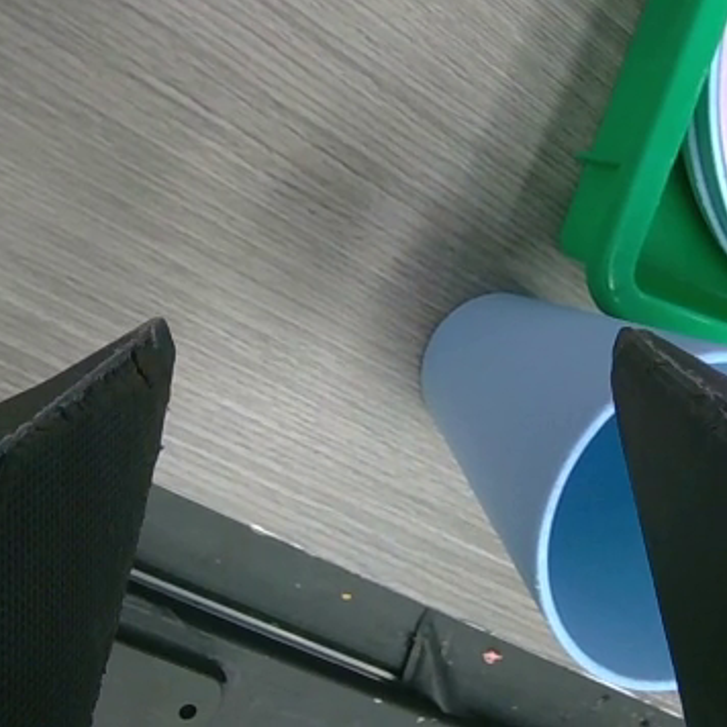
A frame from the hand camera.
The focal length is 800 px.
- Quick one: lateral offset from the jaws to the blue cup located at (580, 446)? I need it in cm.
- Estimate: 3.9 centimeters to the right.
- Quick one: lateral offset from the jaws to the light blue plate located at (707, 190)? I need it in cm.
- Estimate: 10.8 centimeters to the right.
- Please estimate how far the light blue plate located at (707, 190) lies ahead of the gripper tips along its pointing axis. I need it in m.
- Something like 0.116 meters.
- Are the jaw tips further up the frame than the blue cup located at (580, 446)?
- Yes.
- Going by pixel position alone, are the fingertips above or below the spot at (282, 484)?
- In the photo, the fingertips are above the spot at (282, 484).
